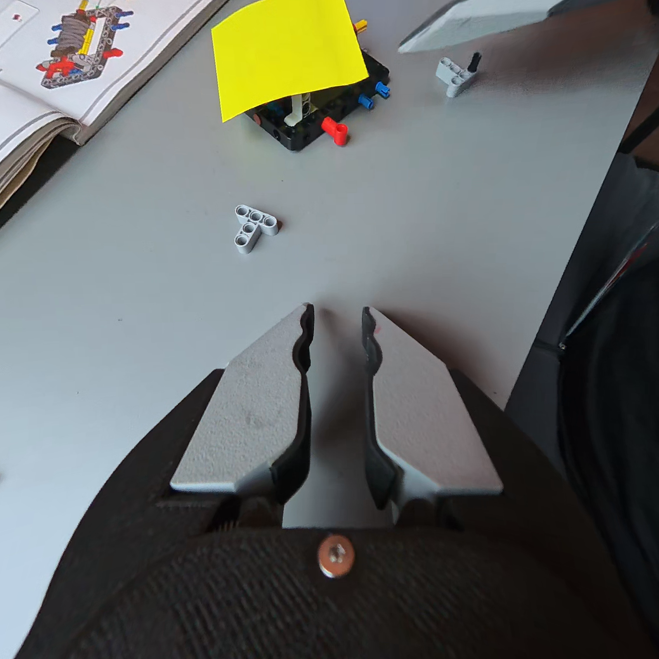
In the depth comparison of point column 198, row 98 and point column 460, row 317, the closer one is point column 460, row 317.
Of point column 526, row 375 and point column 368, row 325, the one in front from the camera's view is point column 368, row 325.
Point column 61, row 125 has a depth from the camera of 17.5 cm.
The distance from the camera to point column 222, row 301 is 16.2 cm.
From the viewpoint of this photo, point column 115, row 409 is 14.4 cm away.
